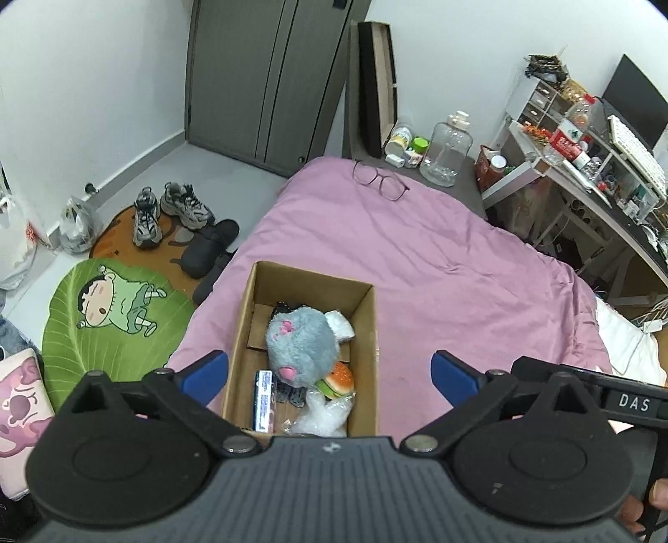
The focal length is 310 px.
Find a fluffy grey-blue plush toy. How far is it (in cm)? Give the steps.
Pixel: (302, 347)
Edge pixels: (268, 356), (335, 338)
Size in the image = sqrt((335 - 268)^2 + (356 - 338)^2) = 69 px
Real size ≈ 7.8 cm
Distance from the camera = focal length * real size / size in the image = 310 * 7.8 / 69 = 35.0 cm
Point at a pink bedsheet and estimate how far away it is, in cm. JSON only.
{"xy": [458, 285], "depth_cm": 56.2}
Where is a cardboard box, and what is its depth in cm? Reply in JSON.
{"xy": [272, 283], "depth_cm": 39.7}
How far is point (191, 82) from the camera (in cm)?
119.5
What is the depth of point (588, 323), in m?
0.601
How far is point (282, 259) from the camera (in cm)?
49.9
